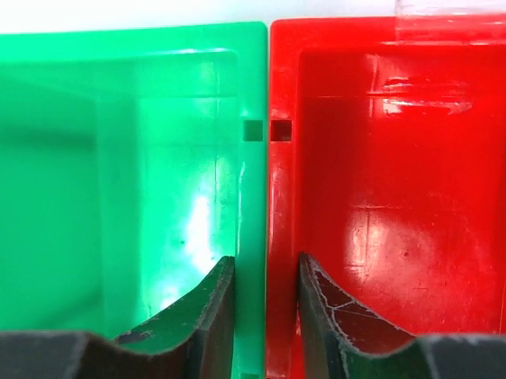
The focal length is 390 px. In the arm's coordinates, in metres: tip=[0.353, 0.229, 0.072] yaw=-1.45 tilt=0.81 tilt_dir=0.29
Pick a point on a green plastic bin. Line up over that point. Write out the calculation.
Green plastic bin: pixel (111, 119)
Spot straight below the gripper: (265, 261)
Error right in the image ≈ -0.089 m
Error up in the image ≈ 0.062 m
Image right, in the arm's axes = (cos(yaw), sin(yaw)) = (cos(-1.45), sin(-1.45)) = (0.121, -0.993)
Image up, in the arm's axes = (-sin(yaw), cos(yaw)) = (0.993, 0.121)
Move = error right * image right + error up * image up = -0.089 * (0.121, -0.993) + 0.062 * (0.993, 0.121) = (0.051, 0.096) m
Target = tip + move = (0.353, 0.229) + (0.051, 0.096) = (0.404, 0.325) m
Length of the move = sqrt(0.051^2 + 0.096^2) = 0.109 m
Lined up already (within 0.02 m)? 0.109 >= 0.02, so no
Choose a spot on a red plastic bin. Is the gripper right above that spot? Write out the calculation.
Red plastic bin: pixel (461, 177)
Spot straight below the gripper: (265, 261)
Error right in the image ≈ 0.084 m
Error up in the image ≈ 0.032 m
Image right, in the arm's axes = (cos(yaw), sin(yaw)) = (cos(-1.45), sin(-1.45)) = (0.121, -0.993)
Image up, in the arm's axes = (-sin(yaw), cos(yaw)) = (0.993, 0.121)
Move = error right * image right + error up * image up = 0.084 * (0.121, -0.993) + 0.032 * (0.993, 0.121) = (0.042, -0.080) m
Target = tip + move = (0.353, 0.229) + (0.042, -0.080) = (0.395, 0.149) m
Length of the move = sqrt(0.042^2 + (-0.080)^2) = 0.090 m
Lined up (within 0.02 m)? 0.090 >= 0.02, so no
